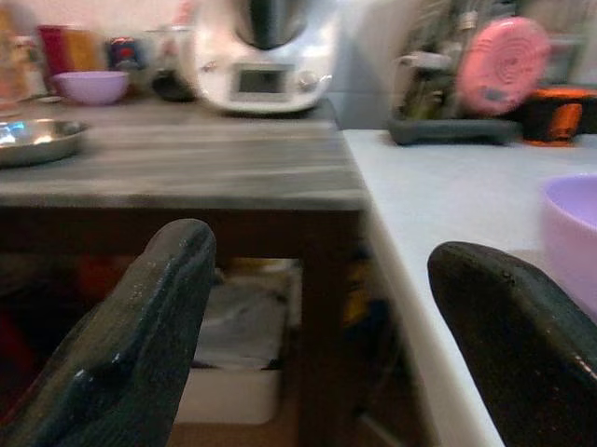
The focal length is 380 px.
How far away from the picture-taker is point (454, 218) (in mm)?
345

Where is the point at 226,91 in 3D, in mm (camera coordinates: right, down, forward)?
(-144, -256, 729)

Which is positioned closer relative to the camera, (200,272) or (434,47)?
(200,272)

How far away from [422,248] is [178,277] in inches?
9.86

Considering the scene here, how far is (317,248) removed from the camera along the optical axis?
0.425 metres

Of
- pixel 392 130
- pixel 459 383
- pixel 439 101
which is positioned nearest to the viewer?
pixel 459 383

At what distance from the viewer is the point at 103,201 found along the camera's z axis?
15.17 inches

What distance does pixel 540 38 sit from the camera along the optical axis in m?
0.601

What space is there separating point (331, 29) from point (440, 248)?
76.6 cm

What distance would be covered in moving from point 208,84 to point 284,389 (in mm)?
800

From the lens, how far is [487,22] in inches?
24.16

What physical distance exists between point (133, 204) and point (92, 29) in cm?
76.5

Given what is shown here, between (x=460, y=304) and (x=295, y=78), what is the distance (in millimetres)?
708

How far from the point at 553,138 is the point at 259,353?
68.3cm

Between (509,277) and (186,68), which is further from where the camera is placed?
(186,68)

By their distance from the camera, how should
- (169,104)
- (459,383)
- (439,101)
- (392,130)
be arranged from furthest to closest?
(169,104)
(439,101)
(392,130)
(459,383)

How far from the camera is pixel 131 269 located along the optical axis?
0.243 ft

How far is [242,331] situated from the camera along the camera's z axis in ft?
2.840

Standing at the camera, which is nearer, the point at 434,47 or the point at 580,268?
the point at 580,268

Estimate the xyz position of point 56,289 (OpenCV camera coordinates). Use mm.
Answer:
(-695, 187, 1069)

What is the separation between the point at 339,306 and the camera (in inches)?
18.64

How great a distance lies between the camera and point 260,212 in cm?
39.4

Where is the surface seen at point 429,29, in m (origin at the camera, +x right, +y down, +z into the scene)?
(0.268, -0.404, 0.776)
